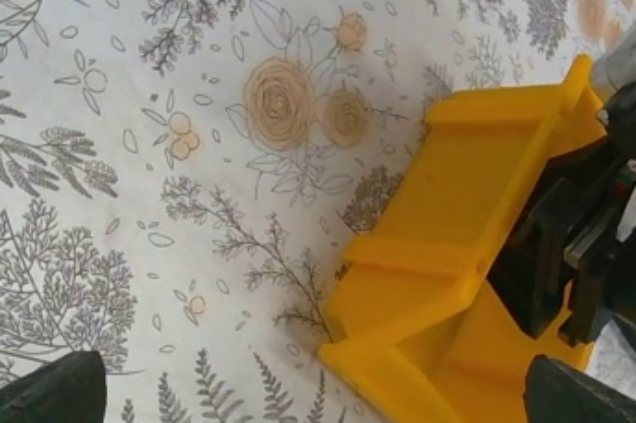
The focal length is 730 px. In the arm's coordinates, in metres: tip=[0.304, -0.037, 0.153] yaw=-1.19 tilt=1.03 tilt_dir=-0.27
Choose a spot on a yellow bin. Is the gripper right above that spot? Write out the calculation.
Yellow bin: at (453, 226)
Where the gripper would land: (29, 298)
Error right in the picture: about 0.164 m
Error up in the picture: about 0.022 m
Picture right, in the arm's axes = (cos(yaw), sin(yaw)) = (cos(-1.19), sin(-1.19)) = (0.372, -0.928)
Picture up, in the arm's axes = (-sin(yaw), cos(yaw)) = (0.928, 0.372)
Move = error right * picture right + error up * picture up = 0.164 * (0.372, -0.928) + 0.022 * (0.928, 0.372) = (0.081, -0.144) m
New position = tip + move = (0.304, -0.037) + (0.081, -0.144) = (0.385, -0.181) m
Distance to move = sqrt(0.081^2 + (-0.144)^2) = 0.165 m
Lined up (within 0.02 m)? 0.165 >= 0.02, so no
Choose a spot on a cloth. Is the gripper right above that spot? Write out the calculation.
Cloth: at (87, 91)
Where the gripper would land: (29, 298)
Error right in the picture: about 0.023 m
Error up in the picture: about 0.071 m
Picture right, in the arm's axes = (cos(yaw), sin(yaw)) = (cos(-1.19), sin(-1.19)) = (0.372, -0.928)
Picture up, in the arm's axes = (-sin(yaw), cos(yaw)) = (0.928, 0.372)
Move = error right * picture right + error up * picture up = 0.023 * (0.372, -0.928) + 0.071 * (0.928, 0.372) = (0.074, 0.005) m
New position = tip + move = (0.304, -0.037) + (0.074, 0.005) = (0.378, -0.032) m
Distance to move = sqrt(0.074^2 + 0.005^2) = 0.074 m
Lined up (within 0.02 m)? 0.074 >= 0.02, so no
